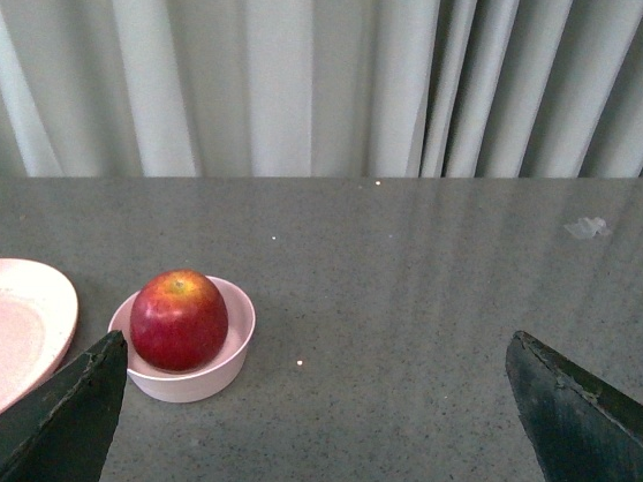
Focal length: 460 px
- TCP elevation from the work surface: 23.2 cm
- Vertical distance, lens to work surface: 30.5 cm
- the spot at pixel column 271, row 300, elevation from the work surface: 0.0 cm
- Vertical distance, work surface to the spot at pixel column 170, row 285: 8.6 cm
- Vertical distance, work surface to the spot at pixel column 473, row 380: 0.0 cm
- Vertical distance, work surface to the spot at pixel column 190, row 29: 21.4 cm
